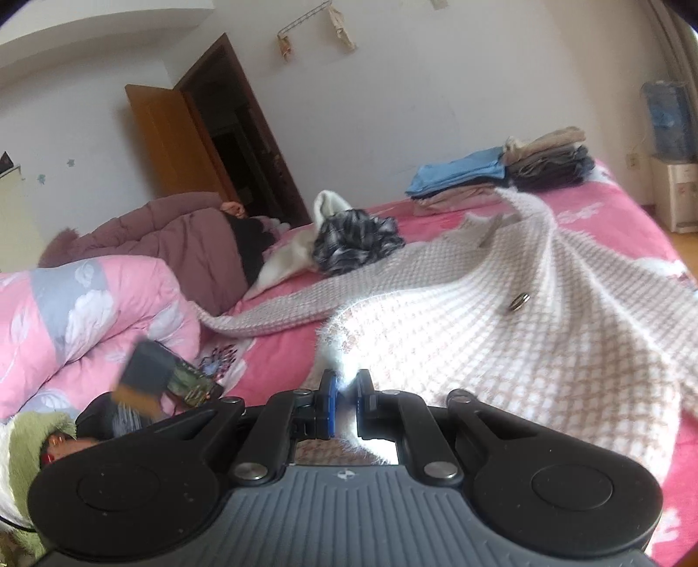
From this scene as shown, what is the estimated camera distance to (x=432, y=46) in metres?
1.30

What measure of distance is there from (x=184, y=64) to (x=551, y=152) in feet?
9.52

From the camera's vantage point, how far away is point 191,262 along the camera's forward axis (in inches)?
30.58

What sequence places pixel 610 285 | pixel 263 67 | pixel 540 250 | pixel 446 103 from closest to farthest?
1. pixel 610 285
2. pixel 540 250
3. pixel 446 103
4. pixel 263 67

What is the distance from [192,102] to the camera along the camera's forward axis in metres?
2.43

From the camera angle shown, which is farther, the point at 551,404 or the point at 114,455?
the point at 551,404

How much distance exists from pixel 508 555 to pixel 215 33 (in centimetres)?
290.7

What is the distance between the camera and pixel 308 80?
177.4cm

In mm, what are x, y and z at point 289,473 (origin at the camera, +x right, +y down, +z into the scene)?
(-11, 34, 58)

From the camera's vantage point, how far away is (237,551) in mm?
37

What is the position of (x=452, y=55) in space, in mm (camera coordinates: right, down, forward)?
(541, -1249, 1287)

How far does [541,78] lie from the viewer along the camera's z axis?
1123mm

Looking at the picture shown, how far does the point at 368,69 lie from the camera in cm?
156.0

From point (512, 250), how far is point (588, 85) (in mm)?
1431

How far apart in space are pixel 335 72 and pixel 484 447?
2135 mm

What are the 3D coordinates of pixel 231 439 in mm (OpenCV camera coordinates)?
(-29, 36, 75)

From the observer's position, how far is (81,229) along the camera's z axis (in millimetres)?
1708

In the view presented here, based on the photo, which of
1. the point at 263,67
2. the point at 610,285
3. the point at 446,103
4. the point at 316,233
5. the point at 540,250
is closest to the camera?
the point at 610,285

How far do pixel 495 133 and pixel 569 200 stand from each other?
110.3 cm

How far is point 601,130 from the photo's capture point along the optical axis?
1.10m

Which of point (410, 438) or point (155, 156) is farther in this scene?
point (155, 156)

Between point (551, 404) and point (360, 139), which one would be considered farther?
point (360, 139)

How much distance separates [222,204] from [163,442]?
1.07m
